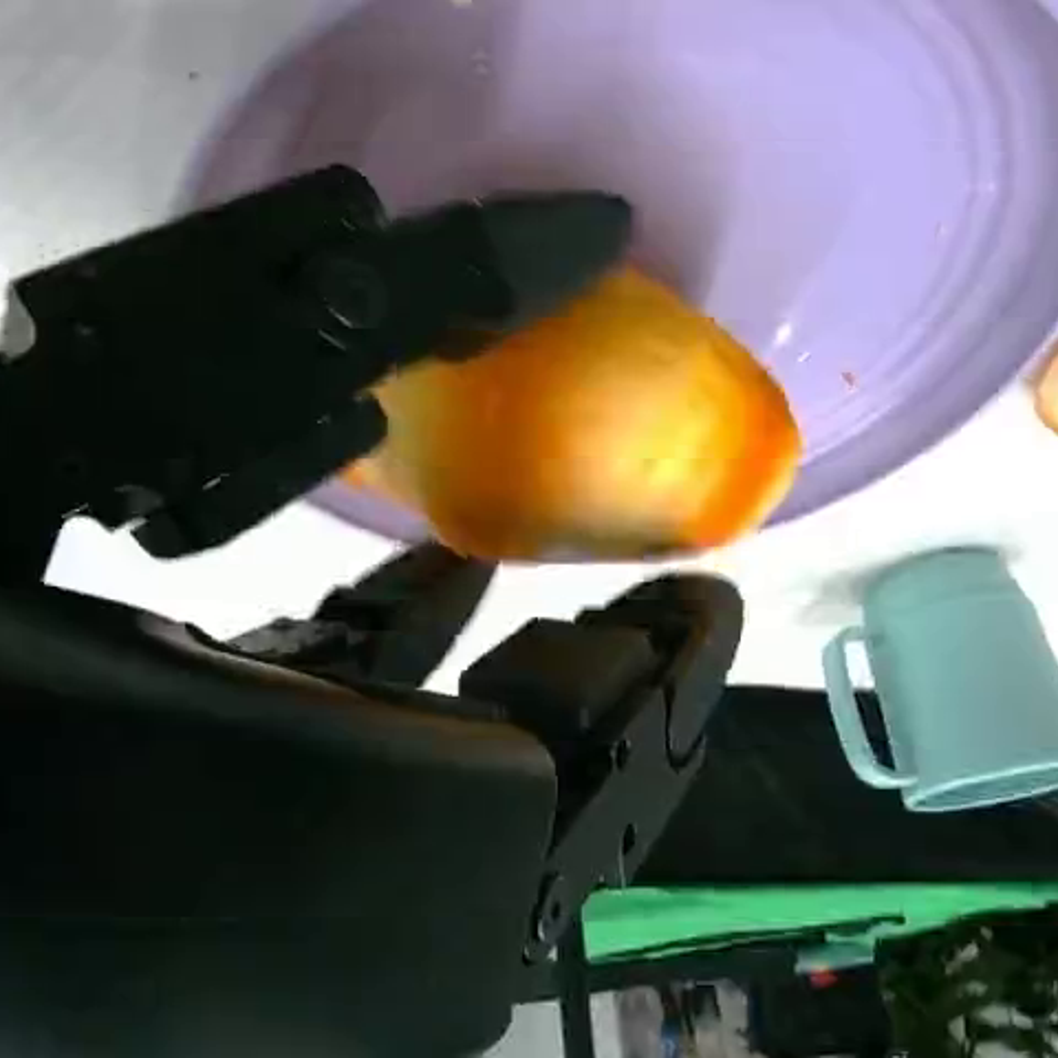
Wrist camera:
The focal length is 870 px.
If the image were rotated 180 degrees, which side would the lilac plate near (873, 181) be on, left or right?
Left.
Relative to the teal mug near (986, 728), is the camera's pointing error a leftward one?
Yes.
